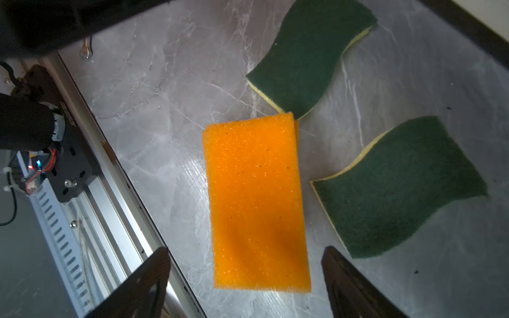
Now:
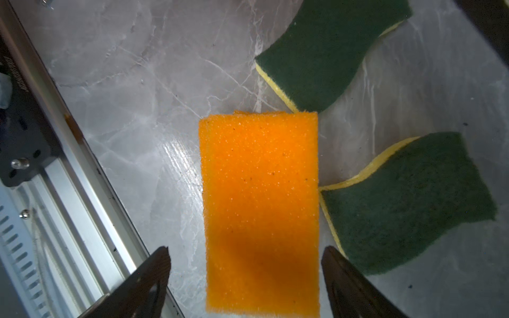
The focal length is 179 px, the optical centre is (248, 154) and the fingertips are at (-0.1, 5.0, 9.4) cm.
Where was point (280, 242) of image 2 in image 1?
[271, 223]
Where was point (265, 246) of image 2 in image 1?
[259, 227]
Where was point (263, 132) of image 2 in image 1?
[250, 133]
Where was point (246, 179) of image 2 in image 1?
[239, 172]
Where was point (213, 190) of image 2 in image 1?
[214, 184]
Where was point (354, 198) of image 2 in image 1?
[343, 185]
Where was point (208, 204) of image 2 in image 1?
[210, 195]
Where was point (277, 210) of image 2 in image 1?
[266, 195]
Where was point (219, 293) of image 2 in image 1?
[223, 271]
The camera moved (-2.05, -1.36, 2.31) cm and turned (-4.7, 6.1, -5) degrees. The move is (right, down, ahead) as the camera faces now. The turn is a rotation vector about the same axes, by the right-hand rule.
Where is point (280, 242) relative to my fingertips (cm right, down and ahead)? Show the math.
In image 1: (271, 223)
Lens distortion: small
Corrected for the turn = (271, 223) rotated by (4.7, -6.1, 5) degrees = (246, 207)
Disparity in y = 207 - 242 = -35 px
Pixels from centre = 207 - 154 = 53 px
Depth = (focal length * move down - pixels from centre * move ahead) / disparity = (179 * (-1.36) - 53 * 2.31) / (-35) = (-243.44 - 122.43) / (-35) = -365.87 / (-35) = 10.5 cm
Right of the camera ≈ 1.8 cm
Down from the camera ≈ 4.8 cm
Offset = (right, down, depth) - fingertips = (1.8, 4.8, 10.5) - (-0.1, 5.0, 9.4) = (1.9, -0.2, 1.1) cm
Between the fingers? maybe
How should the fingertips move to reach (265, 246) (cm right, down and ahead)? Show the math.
In image 1: (259, 227)
Lens distortion: small
Corrected for the turn = (259, 227) rotated by (4.7, -6.1, 5) degrees = (234, 210)
Disparity in y = 210 - 246 = -36 px
Pixels from centre = 210 - 154 = 56 px
Depth = (focal length * move down - pixels from centre * move ahead) / disparity = (179 * (-1.36) - 56 * 2.31) / (-36) = (-243.44 - 129.36) / (-36) = -372.8 / (-36) = 10.4 cm
Right of the camera ≈ 1.0 cm
Down from the camera ≈ 5.0 cm
Offset = (right, down, depth) - fingertips = (1.0, 5.0, 10.4) - (-0.1, 5.0, 9.4) = (1.1, 0.0, 1.0) cm
Between the fingers? maybe
